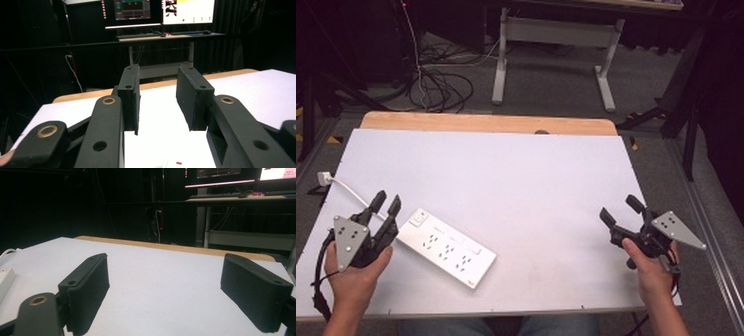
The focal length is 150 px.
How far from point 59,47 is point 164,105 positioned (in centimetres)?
94.3

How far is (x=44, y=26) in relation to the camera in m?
1.28

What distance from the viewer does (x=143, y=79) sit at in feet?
6.83

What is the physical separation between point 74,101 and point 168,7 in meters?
1.61

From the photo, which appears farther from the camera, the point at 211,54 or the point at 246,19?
the point at 211,54

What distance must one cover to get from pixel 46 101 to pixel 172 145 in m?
1.44

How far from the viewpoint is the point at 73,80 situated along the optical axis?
1920 mm

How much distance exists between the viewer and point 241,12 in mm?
2318

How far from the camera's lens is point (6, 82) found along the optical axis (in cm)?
109.8

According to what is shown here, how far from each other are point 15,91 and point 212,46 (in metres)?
2.50

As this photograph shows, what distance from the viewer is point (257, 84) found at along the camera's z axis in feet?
1.54

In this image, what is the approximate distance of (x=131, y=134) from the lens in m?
0.28

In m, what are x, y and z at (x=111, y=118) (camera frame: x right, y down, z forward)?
(-0.015, 0.014, 0.064)

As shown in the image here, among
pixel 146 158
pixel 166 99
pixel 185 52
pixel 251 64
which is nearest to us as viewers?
pixel 146 158

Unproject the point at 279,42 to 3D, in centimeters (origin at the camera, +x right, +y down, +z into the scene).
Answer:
(100.9, -32.0, 115.4)

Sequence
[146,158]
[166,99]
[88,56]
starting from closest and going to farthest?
[146,158] < [166,99] < [88,56]

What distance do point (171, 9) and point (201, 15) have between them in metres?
0.37

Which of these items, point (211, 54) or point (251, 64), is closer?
point (251, 64)

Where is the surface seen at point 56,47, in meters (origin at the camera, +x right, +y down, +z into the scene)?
(-0.609, -0.246, 1.006)

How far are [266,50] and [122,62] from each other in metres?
1.58

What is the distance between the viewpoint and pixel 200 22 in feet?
5.90

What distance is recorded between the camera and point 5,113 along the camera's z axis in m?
1.13

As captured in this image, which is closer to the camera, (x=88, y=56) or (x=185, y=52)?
(x=88, y=56)
